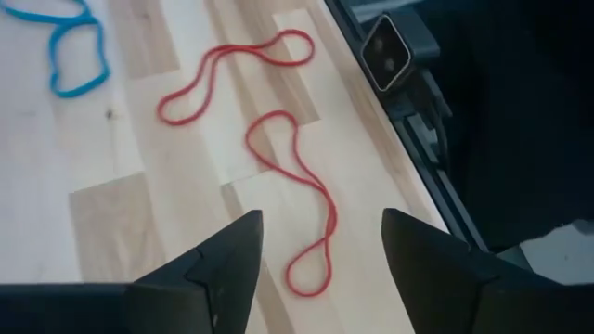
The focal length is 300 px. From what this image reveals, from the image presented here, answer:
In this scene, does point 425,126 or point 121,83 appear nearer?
point 121,83

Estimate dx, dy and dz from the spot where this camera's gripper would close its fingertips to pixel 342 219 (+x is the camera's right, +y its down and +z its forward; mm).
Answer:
(20, 15, 99)

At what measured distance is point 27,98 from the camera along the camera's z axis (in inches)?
8.06

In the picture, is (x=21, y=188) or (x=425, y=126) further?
(x=425, y=126)

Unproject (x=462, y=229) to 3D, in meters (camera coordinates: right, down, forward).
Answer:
(0.121, 0.044, 0.220)

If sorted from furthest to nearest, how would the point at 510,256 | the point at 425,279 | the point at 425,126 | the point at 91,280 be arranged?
1. the point at 425,126
2. the point at 510,256
3. the point at 91,280
4. the point at 425,279

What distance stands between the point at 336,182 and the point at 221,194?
0.08 meters

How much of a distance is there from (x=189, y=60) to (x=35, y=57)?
0.11 m

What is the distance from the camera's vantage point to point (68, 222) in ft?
0.60

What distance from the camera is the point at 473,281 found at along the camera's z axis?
0.197 feet

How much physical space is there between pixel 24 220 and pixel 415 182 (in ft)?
0.85

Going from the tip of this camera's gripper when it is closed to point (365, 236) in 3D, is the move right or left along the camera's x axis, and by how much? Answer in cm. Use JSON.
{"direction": "right", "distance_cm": 3.5}

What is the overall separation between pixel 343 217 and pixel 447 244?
0.13 m

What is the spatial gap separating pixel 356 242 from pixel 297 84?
130 millimetres

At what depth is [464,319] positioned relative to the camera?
0.207ft

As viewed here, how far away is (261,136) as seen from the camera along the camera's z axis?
221 millimetres

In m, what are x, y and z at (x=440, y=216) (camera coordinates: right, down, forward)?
(0.104, 0.034, 0.221)

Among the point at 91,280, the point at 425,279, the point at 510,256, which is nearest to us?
the point at 425,279

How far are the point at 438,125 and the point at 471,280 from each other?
0.581 ft

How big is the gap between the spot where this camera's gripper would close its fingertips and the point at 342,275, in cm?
10.0

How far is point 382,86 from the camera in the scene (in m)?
0.23

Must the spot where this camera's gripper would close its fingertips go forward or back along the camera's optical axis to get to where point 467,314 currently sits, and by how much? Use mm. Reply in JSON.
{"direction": "back", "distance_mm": 47}

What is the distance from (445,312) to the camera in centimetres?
7.0

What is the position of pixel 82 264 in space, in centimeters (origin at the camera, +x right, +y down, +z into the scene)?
(-12.7, 5.6, 17.5)

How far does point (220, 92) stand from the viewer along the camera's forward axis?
0.23m

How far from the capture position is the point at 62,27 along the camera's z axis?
0.23 metres
